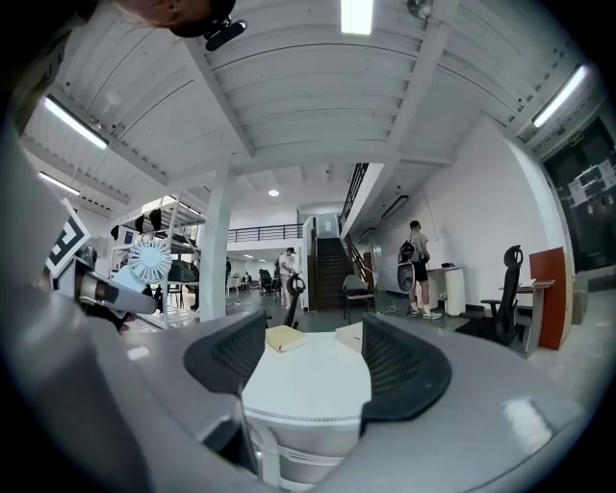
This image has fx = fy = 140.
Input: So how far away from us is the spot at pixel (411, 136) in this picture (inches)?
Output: approximately 60.8 in
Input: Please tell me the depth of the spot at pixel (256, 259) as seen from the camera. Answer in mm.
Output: approximately 5150 mm
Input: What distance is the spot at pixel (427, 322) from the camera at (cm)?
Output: approximately 156.0 cm
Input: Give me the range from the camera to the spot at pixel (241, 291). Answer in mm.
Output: approximately 4875 mm
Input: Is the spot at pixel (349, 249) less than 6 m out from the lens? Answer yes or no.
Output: yes
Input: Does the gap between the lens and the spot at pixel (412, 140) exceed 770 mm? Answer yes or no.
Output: yes
